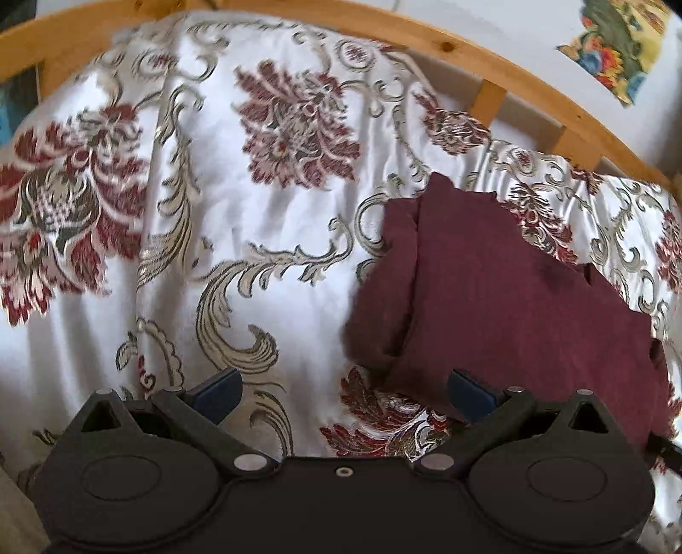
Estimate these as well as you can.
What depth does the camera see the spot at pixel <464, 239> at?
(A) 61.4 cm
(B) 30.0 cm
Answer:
(B)
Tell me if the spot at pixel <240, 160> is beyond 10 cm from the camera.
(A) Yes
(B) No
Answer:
(A)
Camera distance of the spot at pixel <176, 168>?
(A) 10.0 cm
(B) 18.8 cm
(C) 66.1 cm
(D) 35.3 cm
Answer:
(B)
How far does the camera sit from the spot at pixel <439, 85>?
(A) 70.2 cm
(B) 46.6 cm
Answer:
(B)
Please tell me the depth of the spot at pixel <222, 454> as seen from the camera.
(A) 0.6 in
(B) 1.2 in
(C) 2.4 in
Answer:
(C)
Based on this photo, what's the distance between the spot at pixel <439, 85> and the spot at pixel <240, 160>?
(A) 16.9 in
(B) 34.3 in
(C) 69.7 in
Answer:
(A)
